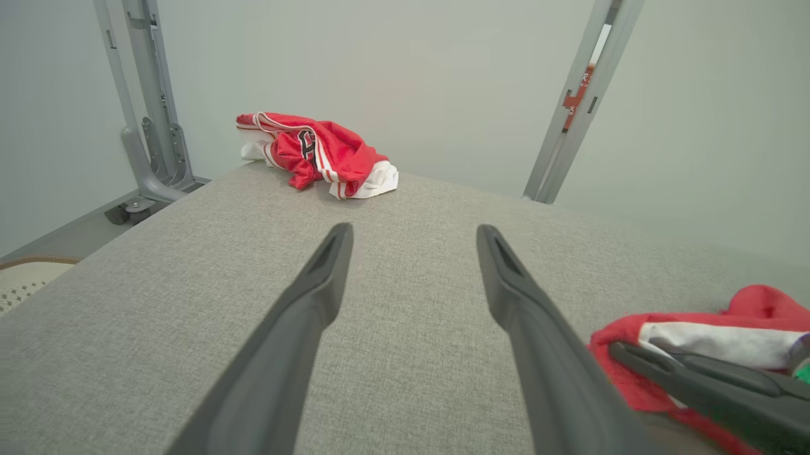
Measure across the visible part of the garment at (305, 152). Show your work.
Actual size ≈ 22.4 cm
Endpoints: (247, 139), (398, 175)
Size in the image = √((398 - 247)² + (175 - 139)²) = 155 px
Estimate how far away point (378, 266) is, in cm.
28.5
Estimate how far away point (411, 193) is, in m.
0.420
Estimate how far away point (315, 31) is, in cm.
68.0
